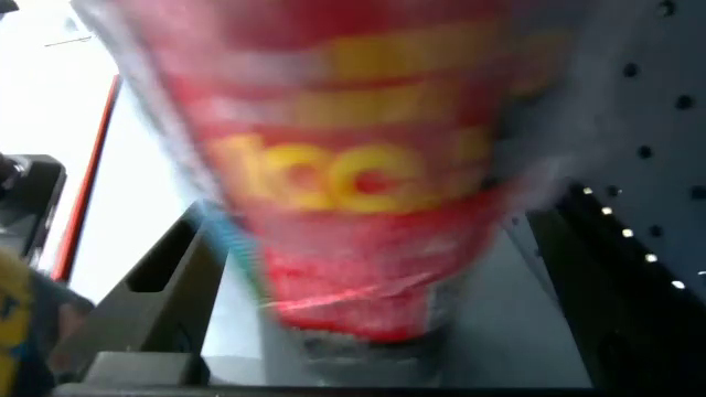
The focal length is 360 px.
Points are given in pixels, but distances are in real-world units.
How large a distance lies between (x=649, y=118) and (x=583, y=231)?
9.9 centimetres

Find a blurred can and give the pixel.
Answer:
(364, 189)

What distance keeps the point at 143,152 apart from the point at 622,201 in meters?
0.352

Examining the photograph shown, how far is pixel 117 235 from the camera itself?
0.268 metres

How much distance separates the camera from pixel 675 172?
5.68 inches

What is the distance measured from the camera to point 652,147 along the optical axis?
5.93 inches

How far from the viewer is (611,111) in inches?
6.50

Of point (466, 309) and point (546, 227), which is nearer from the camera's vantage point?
point (546, 227)

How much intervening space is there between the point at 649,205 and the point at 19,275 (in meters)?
0.236

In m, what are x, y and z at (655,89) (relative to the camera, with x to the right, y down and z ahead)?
(0.124, -0.045, 0.144)

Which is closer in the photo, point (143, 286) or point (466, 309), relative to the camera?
point (143, 286)

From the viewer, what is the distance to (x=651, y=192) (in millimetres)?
155

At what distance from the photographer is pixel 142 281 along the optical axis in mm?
83

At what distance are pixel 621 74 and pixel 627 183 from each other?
4.9cm

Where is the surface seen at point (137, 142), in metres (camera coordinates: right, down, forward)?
(-0.196, -0.053, 0.330)

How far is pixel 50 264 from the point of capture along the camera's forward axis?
26.2cm

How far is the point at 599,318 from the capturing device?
82 millimetres

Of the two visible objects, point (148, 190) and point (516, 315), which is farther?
point (148, 190)
